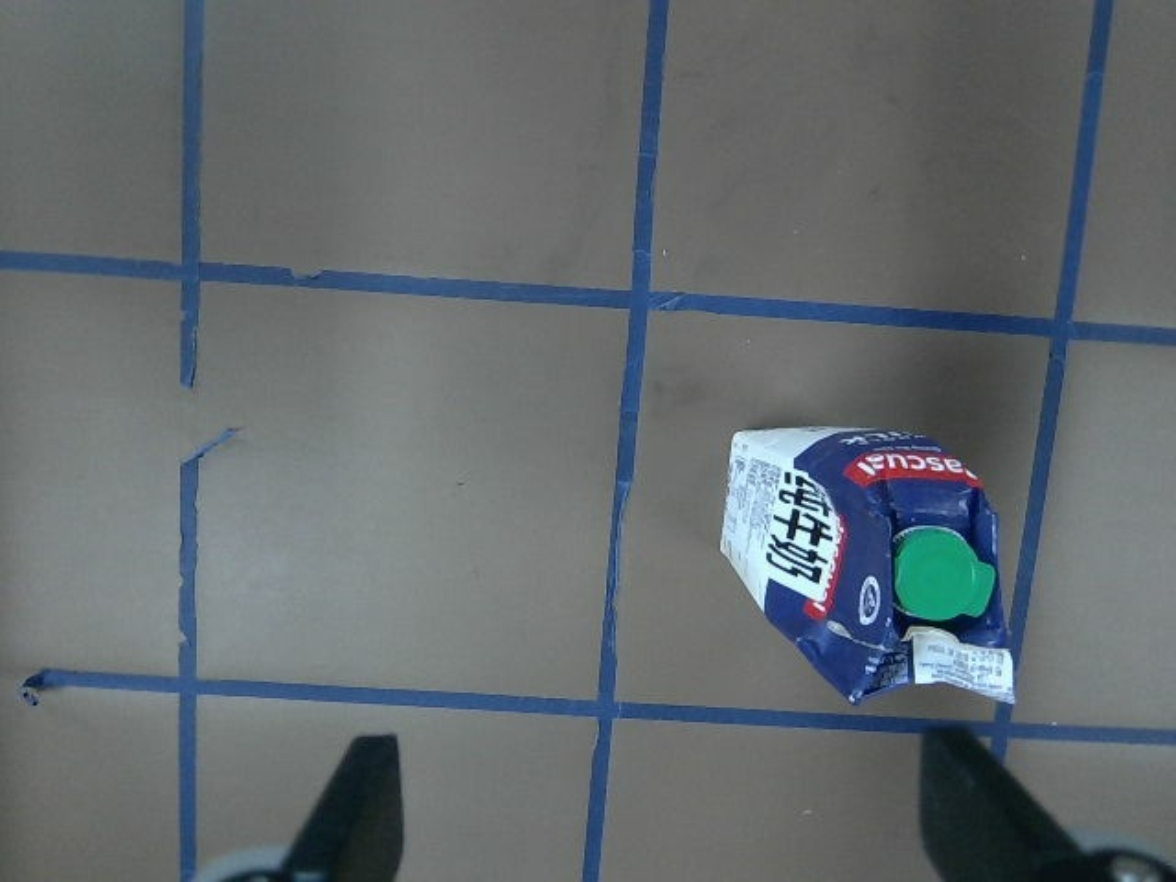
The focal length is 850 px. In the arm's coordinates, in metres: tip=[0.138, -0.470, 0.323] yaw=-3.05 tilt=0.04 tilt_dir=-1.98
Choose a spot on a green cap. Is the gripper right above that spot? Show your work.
Green cap: at (945, 583)
Spot straight below the gripper: (604, 498)
Gap right in the picture ~ 0.113 m
Gap up in the picture ~ -0.005 m
Picture right, in the arm's axes = (cos(yaw), sin(yaw)) = (cos(-3.05), sin(-3.05)) = (-0.996, -0.091)
Picture up, in the arm's axes = (-sin(yaw), cos(yaw)) = (0.091, -0.996)
Move = gap right * picture right + gap up * picture up = 0.113 * (-0.996, -0.091) + (-0.005) * (0.091, -0.996) = (-0.113, -0.005) m
Goal = tip + move = (0.138, -0.470) + (-0.113, -0.005) = (0.025, -0.475) m
Length of the move = sqrt((-0.113)**2 + (-0.005)**2) = 0.113 m
Lined up (within 0.02 m)? 0.113 >= 0.02, so no
